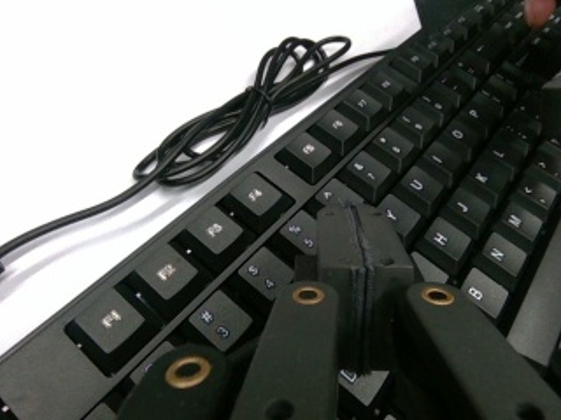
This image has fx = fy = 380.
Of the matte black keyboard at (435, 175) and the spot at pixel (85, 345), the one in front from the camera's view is the spot at pixel (85, 345).
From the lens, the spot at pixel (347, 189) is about 137 mm away.
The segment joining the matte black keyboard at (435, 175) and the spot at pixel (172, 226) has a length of 100 mm.
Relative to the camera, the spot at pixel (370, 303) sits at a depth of 77 mm.
